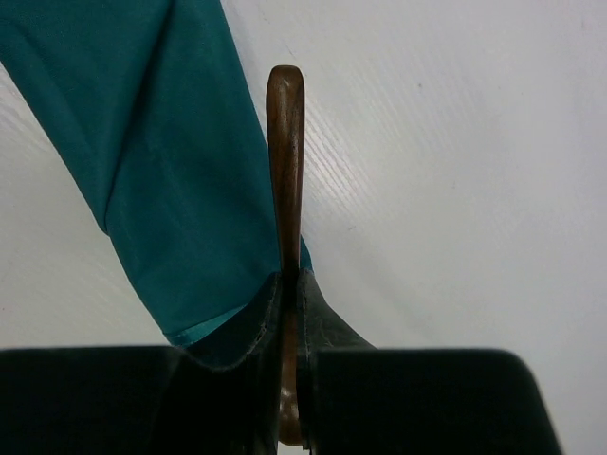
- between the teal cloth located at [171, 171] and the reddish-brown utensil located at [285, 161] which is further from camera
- the teal cloth
